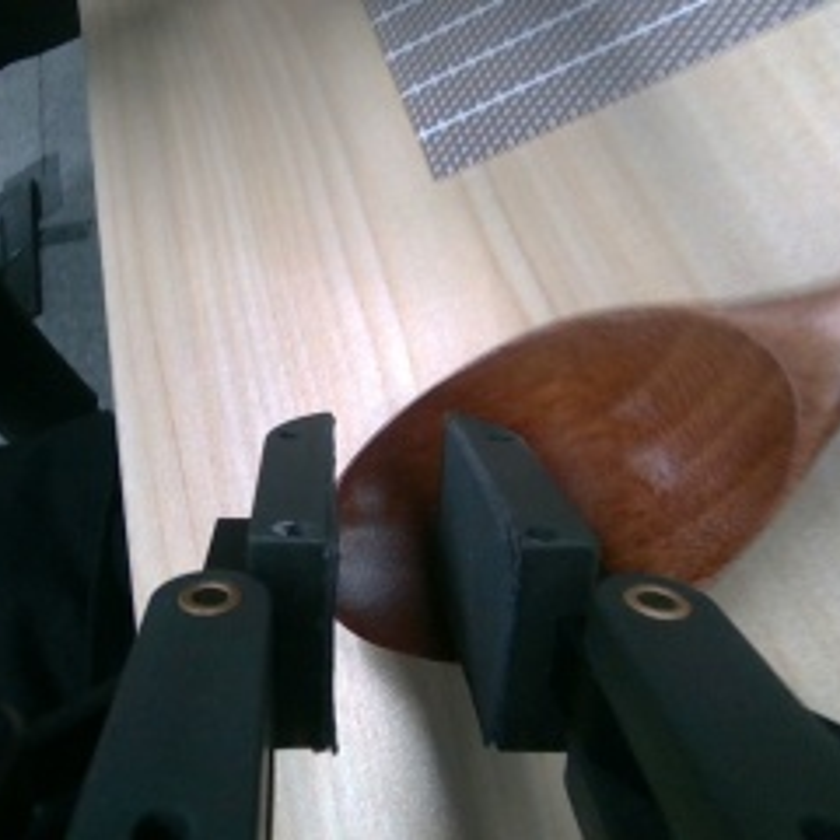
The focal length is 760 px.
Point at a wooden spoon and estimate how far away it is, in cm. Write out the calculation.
Pixel: (673, 404)
Edge pixels: (666, 308), (740, 552)
Span in pixels = √((740 - 666)² + (552 - 308)²) = 255 px
Actual span ≈ 2.9 cm
Depth = focal length · actual span / span in pixels = 760 · 2.9 / 255 = 8.6 cm
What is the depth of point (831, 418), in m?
0.084
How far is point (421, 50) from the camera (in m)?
0.161
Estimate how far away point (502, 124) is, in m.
0.145
